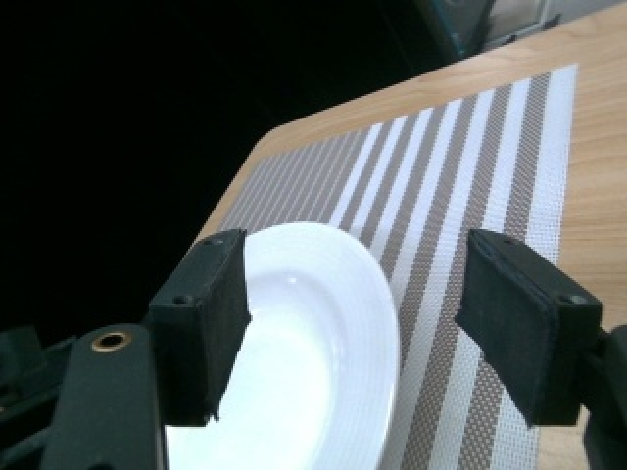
What distance separates pixel (341, 198) from the camera?

310 millimeters

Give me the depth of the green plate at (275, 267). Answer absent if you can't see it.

absent

Where in the image do you see the plate, and how far from the camera (in mm)? Answer absent if you can't see it.

(318, 343), 233 millimeters

Which has more distance from the camera: pixel (584, 277) or pixel (255, 445)?

pixel (255, 445)

